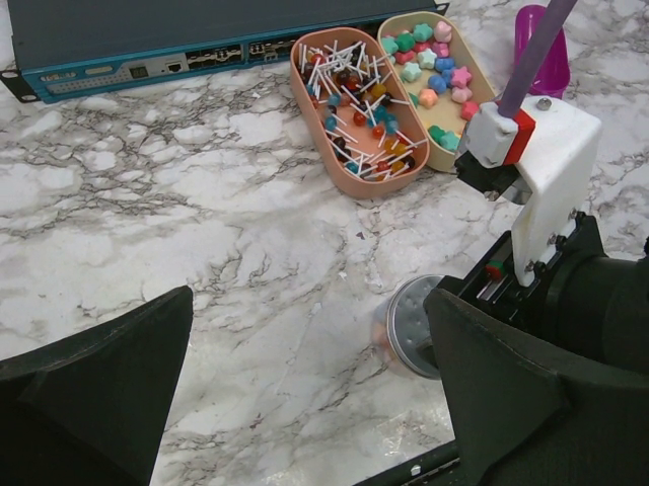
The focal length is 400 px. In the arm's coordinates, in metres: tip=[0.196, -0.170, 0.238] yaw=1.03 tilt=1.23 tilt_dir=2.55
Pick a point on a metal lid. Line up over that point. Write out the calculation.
Metal lid: at (409, 331)
Spot straight below the gripper: (282, 353)
Error right in the image ≈ 0.095 m
Error up in the image ≈ 0.013 m
Image right, in the arm's axes = (cos(yaw), sin(yaw)) = (cos(1.03), sin(1.03)) = (0.515, 0.857)
Image up, in the arm's axes = (-sin(yaw), cos(yaw)) = (-0.857, 0.515)
Move = error right × image right + error up × image up = 0.095 × (0.515, 0.857) + 0.013 × (-0.857, 0.515) = (0.038, 0.088) m
Goal = tip + move = (0.196, -0.170) + (0.038, 0.088) = (0.234, -0.082) m
Length of the move = √(0.038² + 0.088²) = 0.096 m
Lined up already (within 0.02 m)? 0.096 ≥ 0.02, so no
